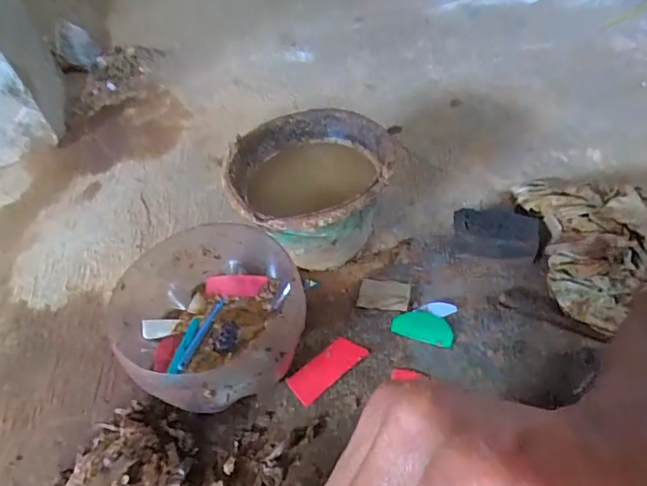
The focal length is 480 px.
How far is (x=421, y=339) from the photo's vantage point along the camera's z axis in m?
0.67

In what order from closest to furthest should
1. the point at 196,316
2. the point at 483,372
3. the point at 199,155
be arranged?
the point at 483,372
the point at 196,316
the point at 199,155

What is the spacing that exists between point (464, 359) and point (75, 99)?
1.22 m

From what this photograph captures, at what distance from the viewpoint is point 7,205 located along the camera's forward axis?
3.319 ft

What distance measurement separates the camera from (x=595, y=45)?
114.0 cm

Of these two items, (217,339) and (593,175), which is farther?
(593,175)

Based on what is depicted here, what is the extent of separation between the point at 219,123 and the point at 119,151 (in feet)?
0.81

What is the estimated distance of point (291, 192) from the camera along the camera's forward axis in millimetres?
814

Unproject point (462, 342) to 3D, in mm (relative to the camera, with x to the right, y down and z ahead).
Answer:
(190, 137, 660)

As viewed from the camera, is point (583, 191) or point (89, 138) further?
point (89, 138)

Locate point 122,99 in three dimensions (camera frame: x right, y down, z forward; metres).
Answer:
(-0.534, -0.380, 1.278)

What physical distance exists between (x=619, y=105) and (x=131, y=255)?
974mm

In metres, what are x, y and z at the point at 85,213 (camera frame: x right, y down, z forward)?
(-0.479, -0.060, 0.969)

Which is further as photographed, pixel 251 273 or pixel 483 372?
pixel 251 273

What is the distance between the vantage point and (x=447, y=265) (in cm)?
75.3

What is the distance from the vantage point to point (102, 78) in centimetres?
134.4

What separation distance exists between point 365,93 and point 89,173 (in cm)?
68.4

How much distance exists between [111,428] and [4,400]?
222mm

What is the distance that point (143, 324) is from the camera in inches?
27.23

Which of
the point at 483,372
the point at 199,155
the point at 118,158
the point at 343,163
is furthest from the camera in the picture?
the point at 118,158

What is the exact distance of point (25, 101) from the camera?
41.11 inches

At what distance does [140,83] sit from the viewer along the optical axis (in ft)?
4.23

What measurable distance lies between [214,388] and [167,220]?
0.46 metres
